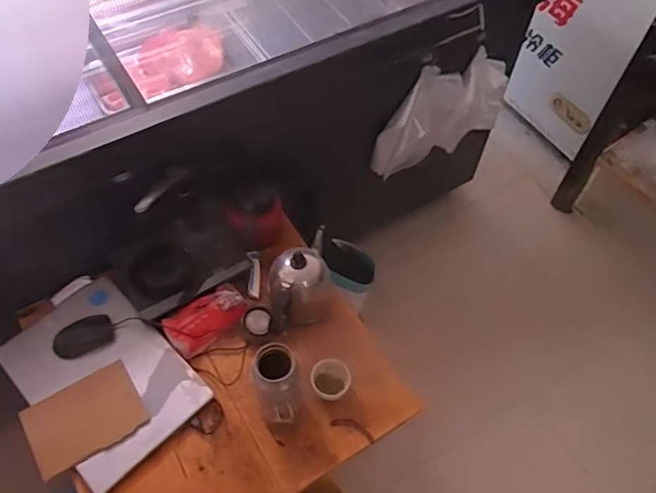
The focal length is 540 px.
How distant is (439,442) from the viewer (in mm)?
1576

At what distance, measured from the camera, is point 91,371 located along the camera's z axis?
3.367 ft

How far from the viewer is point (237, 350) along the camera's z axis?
1081mm

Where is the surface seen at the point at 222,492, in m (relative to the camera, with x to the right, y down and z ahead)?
(-0.185, 0.429, 0.947)

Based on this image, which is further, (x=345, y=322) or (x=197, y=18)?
(x=197, y=18)

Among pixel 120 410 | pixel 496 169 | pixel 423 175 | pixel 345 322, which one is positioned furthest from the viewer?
pixel 496 169

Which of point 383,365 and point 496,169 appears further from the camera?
point 496,169

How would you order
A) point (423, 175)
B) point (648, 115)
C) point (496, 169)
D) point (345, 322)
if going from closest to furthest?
point (345, 322), point (423, 175), point (648, 115), point (496, 169)

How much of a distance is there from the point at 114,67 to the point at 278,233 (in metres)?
1.53

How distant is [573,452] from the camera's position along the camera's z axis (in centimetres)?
153.2

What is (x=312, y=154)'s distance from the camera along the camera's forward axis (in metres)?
1.25

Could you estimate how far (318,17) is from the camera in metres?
1.89

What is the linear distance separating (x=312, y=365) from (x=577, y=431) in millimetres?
953

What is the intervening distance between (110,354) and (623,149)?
1.64 meters

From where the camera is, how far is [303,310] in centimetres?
109.1

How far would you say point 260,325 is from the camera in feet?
3.54

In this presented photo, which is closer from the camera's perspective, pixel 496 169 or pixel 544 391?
pixel 544 391

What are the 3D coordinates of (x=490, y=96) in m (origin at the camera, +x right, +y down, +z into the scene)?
(0.448, -0.413, 1.495)

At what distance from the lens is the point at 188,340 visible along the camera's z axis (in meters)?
1.05

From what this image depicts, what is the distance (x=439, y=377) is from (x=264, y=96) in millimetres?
1015

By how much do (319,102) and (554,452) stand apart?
1.17m

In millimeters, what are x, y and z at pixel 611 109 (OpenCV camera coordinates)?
(861, -416, 1651)

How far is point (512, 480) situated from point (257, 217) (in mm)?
1052
